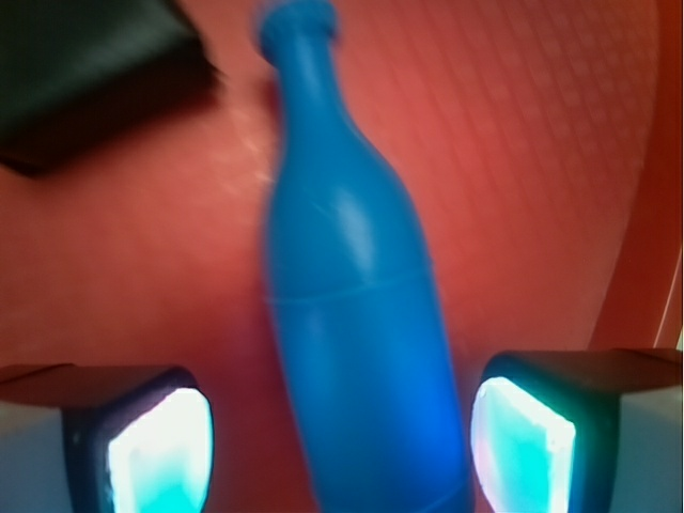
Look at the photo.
Estimate the camera's range to the point at (x=535, y=276). Tell me briefly.
Answer:
Estimated at 12.6cm.
How far does the camera sit from the point at (x=550, y=254)? Tell me briefly.
Answer:
12.7cm.
What distance is there between the point at (x=535, y=276) and the point at (x=353, y=35)? Tell me briefly.
Answer:
Approximately 10.5cm.
How far are the point at (x=376, y=75) and the point at (x=550, y=254) from each other? Tell me briefly.
Answer:
Around 9.0cm, point to point.
